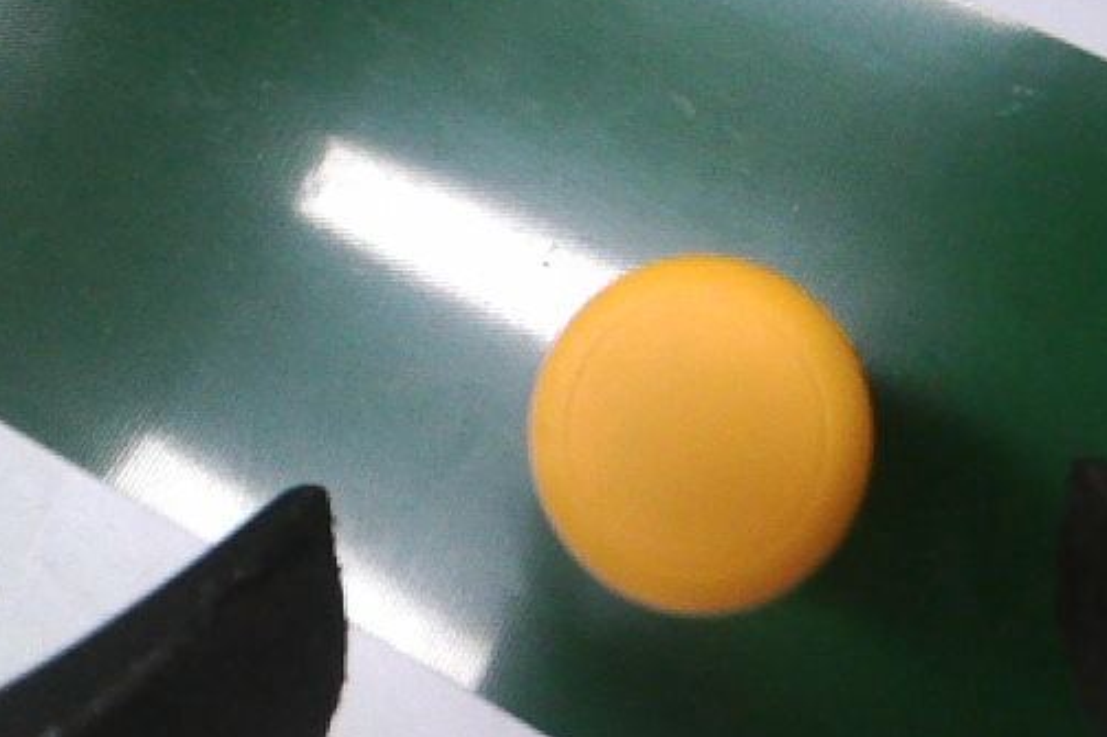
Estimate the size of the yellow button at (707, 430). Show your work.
Real size ≈ 4.1 cm
Edges: (579, 559), (826, 312)
Size in pixels = √((826 - 579)² + (559 - 312)²) = 349 px
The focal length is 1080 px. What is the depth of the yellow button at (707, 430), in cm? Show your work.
Depth = focal length × real size / size in pixels = 1080 × 4.1 / 349 = 12.7 cm
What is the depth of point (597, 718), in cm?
18.8
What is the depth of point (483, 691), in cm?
19.1
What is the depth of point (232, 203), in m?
0.21
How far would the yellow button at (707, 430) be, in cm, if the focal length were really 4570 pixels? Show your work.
Depth = focal length × real size / size in pixels = 4570 × 4.1 / 349 = 53.7 cm
